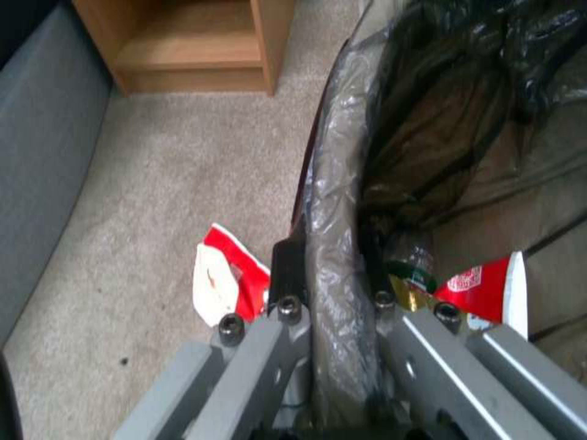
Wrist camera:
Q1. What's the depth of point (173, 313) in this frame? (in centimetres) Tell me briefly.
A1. Point (173, 313) lies at roughly 48.9 centimetres from the camera.

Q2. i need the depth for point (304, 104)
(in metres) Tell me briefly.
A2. The z-distance from the camera to point (304, 104) is 0.666 metres.

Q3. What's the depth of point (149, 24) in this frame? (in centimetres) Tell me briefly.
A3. Point (149, 24) sits 76.8 centimetres from the camera.

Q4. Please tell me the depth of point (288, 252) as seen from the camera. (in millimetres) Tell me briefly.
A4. Seen from the camera, point (288, 252) lies at a depth of 123 millimetres.

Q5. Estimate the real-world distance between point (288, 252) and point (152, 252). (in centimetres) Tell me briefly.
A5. The segment joining point (288, 252) and point (152, 252) has a length of 49.6 centimetres.

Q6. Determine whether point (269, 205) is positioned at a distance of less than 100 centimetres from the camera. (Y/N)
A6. Y

